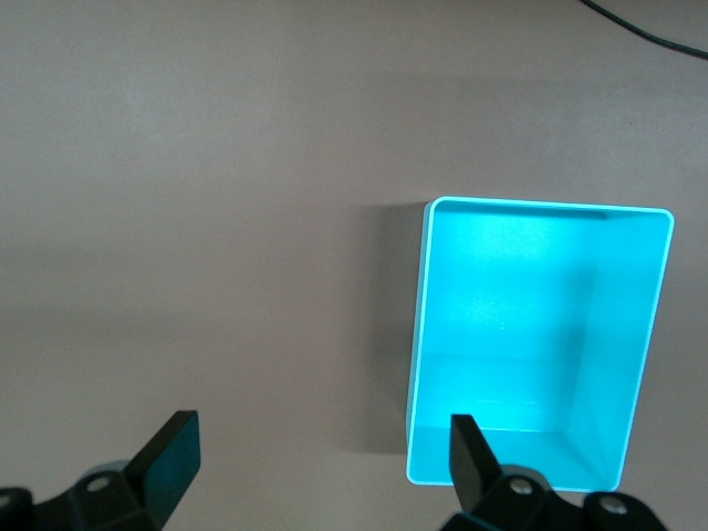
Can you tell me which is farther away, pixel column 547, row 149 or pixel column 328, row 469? Pixel column 328, row 469 is further away.
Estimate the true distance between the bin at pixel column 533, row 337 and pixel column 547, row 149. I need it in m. Looks like 0.222 metres.
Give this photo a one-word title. Container
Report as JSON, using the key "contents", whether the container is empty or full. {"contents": "empty"}
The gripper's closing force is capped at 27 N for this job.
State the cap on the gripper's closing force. The closing force is capped at 27 N.
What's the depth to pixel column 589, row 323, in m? The depth is 0.515 metres.
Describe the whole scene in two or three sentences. A bright blue rectangular container with nothing inside sits on a plain greyish surface, casting a shadow to its left. Two black gripper fingers reach in from the bottom edge, one of them overlapping the container's lower edge. A thin black cable curves across the top right corner.
